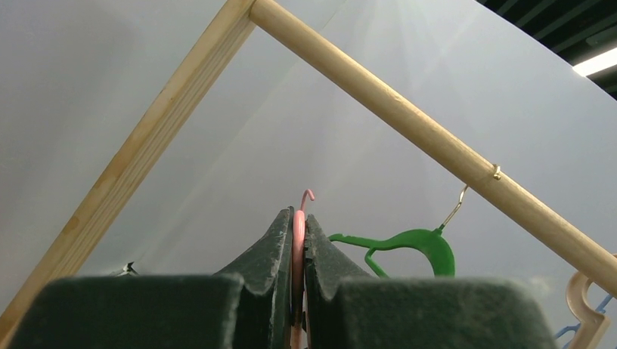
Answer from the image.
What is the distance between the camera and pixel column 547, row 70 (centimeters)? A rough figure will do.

68

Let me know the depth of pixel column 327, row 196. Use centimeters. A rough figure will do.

75

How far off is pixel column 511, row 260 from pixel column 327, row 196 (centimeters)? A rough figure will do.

41

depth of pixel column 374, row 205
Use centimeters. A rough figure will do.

73

